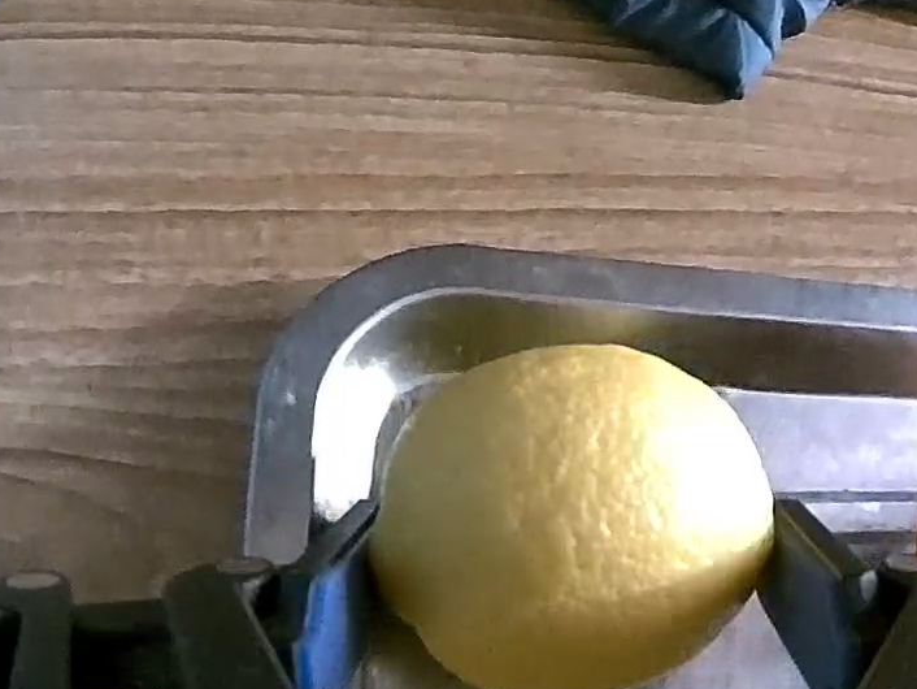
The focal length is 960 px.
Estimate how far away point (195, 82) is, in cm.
21.0
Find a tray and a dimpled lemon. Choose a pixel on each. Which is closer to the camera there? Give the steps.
Tray: at (866, 393), depth ≈ 20.8 cm
Dimpled lemon: at (570, 527), depth ≈ 11.8 cm
Depths: 11.8 < 20.8
Answer: dimpled lemon
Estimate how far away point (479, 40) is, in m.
0.235
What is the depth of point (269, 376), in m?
0.165
